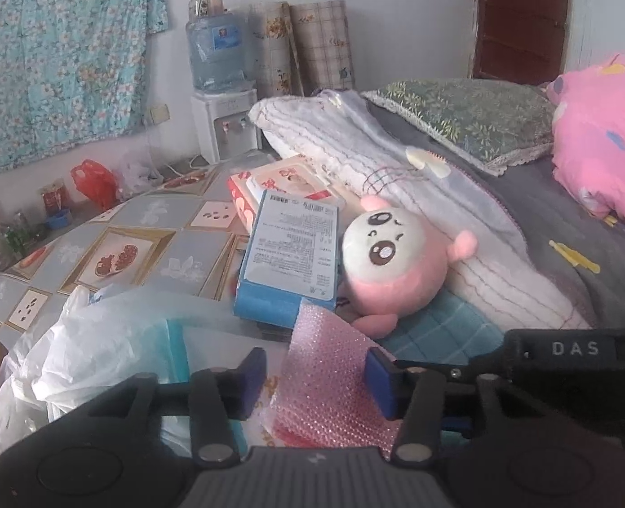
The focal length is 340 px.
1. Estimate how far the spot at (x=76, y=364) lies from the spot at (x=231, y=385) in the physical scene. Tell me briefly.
They're about 4.2 inches apart.
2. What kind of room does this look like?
A lived-in bedroom
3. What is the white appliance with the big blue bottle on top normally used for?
Dispensing drinking water
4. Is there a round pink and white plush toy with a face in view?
Yes, there is.
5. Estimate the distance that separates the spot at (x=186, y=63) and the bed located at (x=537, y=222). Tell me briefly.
About 64.2 inches, straight-line.
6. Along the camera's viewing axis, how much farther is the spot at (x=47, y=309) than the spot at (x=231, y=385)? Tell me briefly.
Roughly 8.6 inches farther from the camera.
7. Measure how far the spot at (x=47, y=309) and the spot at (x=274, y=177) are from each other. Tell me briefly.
Somewhere around 12.7 inches.
